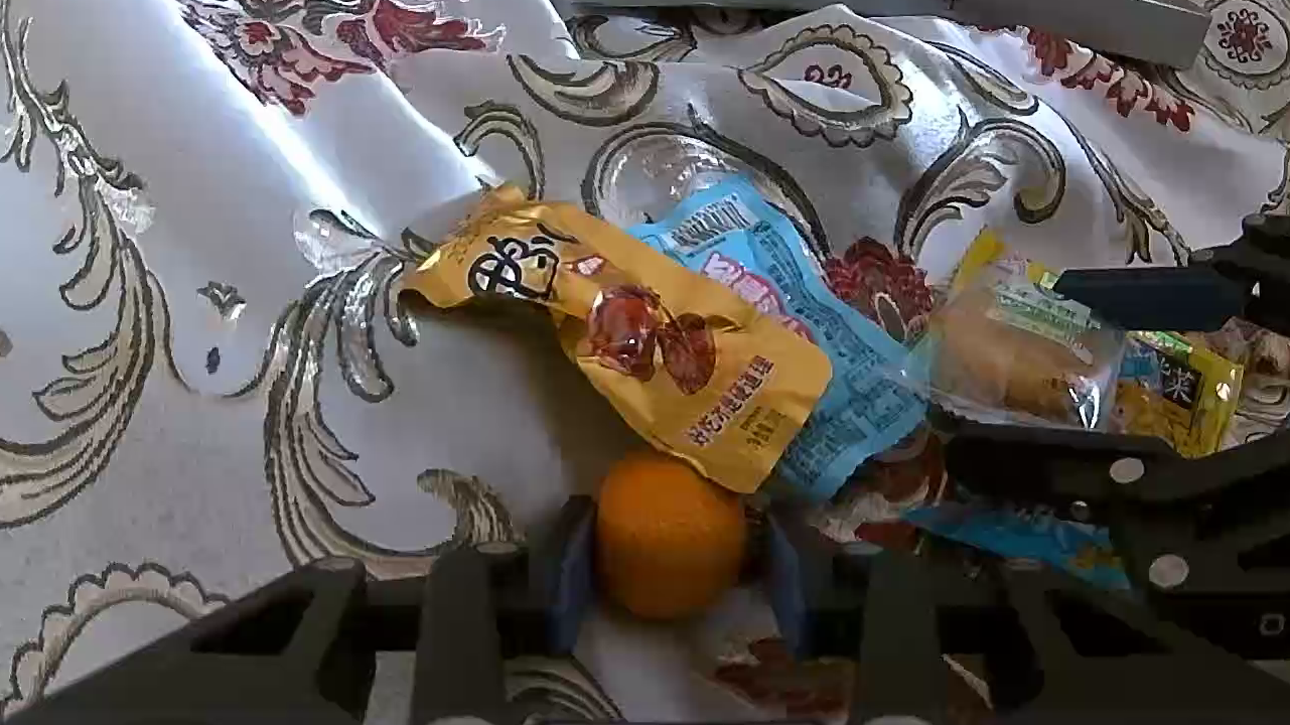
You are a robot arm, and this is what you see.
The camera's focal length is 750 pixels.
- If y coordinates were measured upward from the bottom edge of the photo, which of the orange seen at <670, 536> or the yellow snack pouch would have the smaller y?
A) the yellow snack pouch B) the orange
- B
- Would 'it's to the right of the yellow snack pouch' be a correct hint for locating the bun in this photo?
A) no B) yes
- B
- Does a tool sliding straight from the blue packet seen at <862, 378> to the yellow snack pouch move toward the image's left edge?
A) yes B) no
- A
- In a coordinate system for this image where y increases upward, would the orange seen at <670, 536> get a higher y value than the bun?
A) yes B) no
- B
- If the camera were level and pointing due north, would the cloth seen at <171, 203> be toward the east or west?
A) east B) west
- B
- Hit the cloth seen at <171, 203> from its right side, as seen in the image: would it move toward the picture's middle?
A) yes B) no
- B
